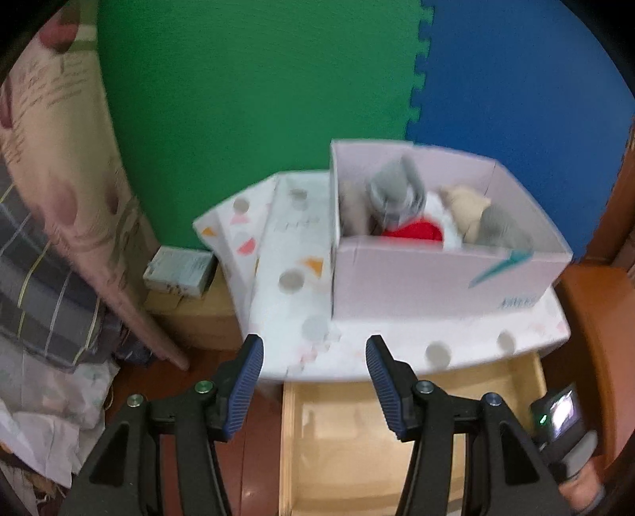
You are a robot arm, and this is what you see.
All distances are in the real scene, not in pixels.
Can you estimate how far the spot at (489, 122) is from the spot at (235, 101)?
about 0.549 meters
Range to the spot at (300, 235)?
about 0.355 meters
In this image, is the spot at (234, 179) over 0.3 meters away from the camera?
yes
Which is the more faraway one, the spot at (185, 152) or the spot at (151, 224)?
the spot at (151, 224)
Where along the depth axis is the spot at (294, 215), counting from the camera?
about 0.380 meters
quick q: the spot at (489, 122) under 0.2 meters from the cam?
no
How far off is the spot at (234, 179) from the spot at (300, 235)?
about 0.271 meters
